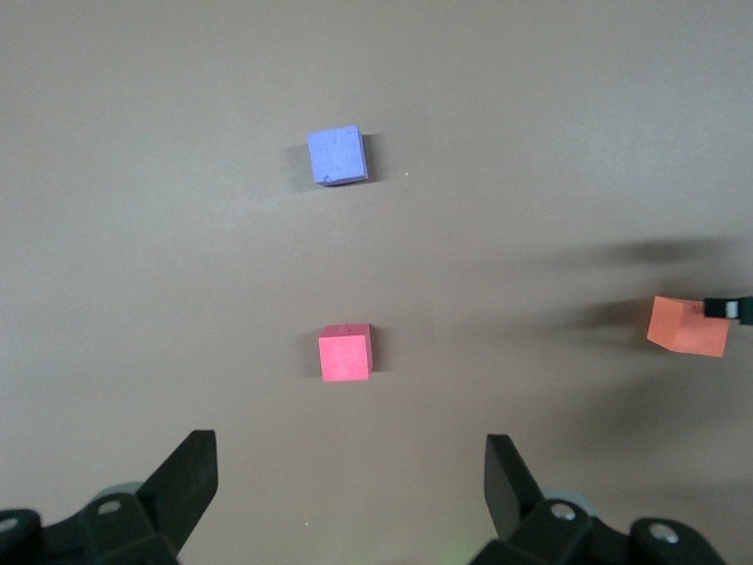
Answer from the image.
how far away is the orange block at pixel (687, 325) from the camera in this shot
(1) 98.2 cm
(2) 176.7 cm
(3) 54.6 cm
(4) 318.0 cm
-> 3
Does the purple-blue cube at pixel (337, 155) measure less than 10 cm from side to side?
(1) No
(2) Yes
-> 2
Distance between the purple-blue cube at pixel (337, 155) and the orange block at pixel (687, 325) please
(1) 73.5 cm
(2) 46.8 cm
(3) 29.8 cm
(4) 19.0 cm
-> 2
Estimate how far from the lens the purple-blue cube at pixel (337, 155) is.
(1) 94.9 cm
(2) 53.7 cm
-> 2
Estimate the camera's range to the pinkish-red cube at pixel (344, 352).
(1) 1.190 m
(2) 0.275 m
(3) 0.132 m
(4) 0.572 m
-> 4
